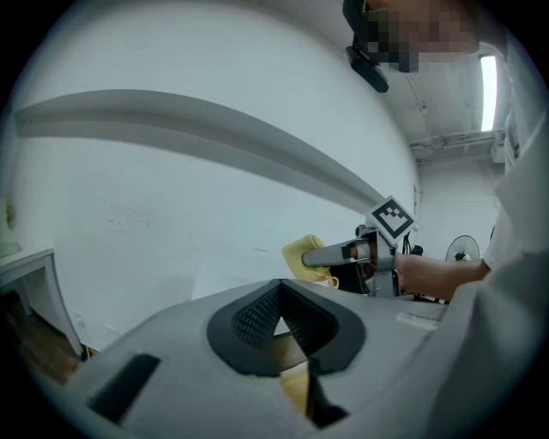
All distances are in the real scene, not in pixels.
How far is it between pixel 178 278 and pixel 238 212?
0.392 m

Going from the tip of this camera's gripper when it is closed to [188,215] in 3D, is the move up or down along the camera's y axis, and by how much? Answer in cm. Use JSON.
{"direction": "up", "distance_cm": 6.4}

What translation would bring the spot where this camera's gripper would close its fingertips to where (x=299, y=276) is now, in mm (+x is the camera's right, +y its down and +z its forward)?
(34, 51, 109)

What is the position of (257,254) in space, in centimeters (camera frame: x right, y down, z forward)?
(-9.0, 17.2, 60.1)

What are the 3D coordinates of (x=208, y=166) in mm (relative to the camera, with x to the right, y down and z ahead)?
(-286, -219, 490)

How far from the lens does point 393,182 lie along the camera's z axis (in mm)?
1032

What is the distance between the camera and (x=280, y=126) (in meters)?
0.460

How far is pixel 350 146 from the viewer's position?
26.25 inches

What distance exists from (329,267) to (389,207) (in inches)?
5.47

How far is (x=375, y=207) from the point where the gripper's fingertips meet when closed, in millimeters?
174

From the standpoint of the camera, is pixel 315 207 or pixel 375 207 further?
pixel 315 207

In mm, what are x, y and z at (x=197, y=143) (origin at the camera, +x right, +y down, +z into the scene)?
(-339, -322, 460)

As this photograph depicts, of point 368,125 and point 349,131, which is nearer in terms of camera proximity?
point 349,131

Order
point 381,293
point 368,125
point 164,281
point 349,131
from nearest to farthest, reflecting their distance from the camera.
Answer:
point 381,293, point 164,281, point 349,131, point 368,125

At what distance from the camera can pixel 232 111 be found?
38.5cm

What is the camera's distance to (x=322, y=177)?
0.779 meters

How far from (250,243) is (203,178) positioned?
0.350 m

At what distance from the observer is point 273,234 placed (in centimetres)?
63.4

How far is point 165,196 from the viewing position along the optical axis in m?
0.418

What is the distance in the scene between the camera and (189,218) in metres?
0.465

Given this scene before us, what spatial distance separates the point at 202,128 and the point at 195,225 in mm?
433

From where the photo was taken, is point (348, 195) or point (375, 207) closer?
point (375, 207)

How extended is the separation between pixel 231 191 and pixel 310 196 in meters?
0.446

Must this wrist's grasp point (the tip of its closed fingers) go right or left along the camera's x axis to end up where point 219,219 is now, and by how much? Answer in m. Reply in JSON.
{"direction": "left", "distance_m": 0.251}

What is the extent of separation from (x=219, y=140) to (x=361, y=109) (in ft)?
3.761

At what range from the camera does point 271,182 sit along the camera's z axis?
0.622 metres

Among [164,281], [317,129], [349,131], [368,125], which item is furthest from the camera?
[368,125]
